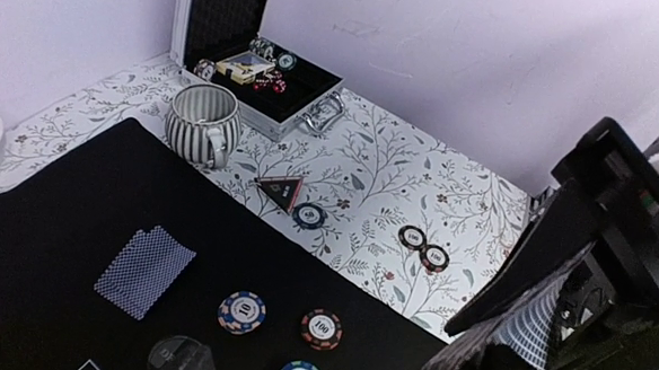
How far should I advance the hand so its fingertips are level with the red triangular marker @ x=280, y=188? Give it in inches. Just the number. 14.5
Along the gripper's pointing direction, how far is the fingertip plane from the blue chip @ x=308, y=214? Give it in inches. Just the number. 13.5
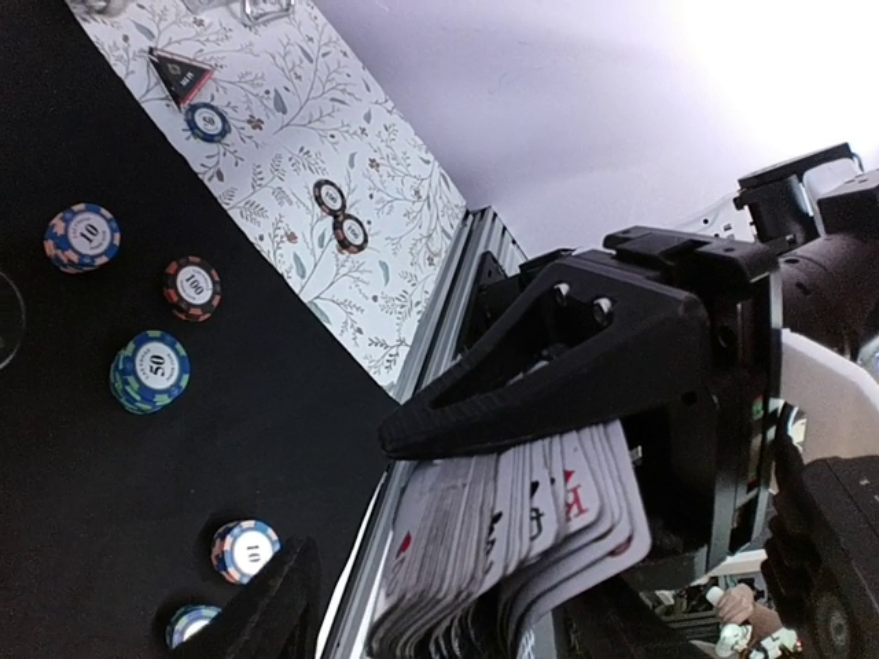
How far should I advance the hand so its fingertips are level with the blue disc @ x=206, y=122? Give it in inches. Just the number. 11.8
